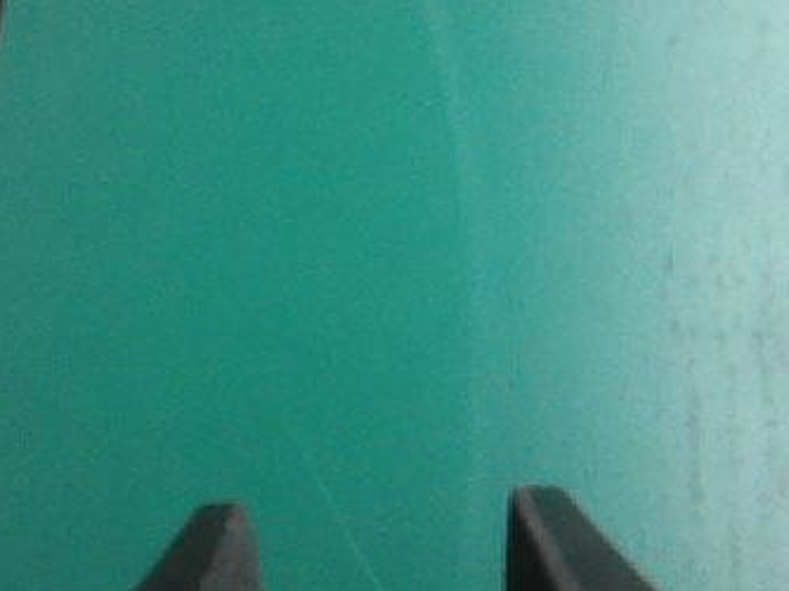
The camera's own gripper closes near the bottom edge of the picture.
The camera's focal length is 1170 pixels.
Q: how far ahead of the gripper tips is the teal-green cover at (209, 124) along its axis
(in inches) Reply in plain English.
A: 13.3 inches.
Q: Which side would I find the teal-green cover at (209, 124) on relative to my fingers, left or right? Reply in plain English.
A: That's left.
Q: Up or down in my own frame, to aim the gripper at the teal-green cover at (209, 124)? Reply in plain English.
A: Go down.
